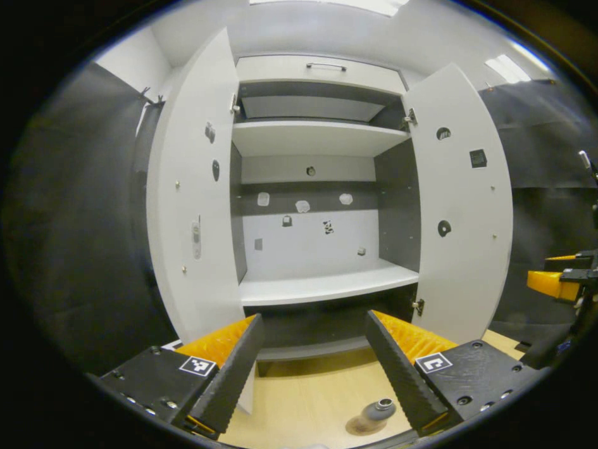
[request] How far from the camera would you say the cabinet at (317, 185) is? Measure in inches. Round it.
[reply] 26 inches.
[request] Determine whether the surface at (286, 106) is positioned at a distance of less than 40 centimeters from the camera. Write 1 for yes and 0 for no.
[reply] 0
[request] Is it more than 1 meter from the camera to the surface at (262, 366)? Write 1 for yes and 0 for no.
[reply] 0
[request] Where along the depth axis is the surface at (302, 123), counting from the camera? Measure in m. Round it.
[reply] 0.42 meters.
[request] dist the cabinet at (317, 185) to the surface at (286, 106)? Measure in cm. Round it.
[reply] 32 centimeters.
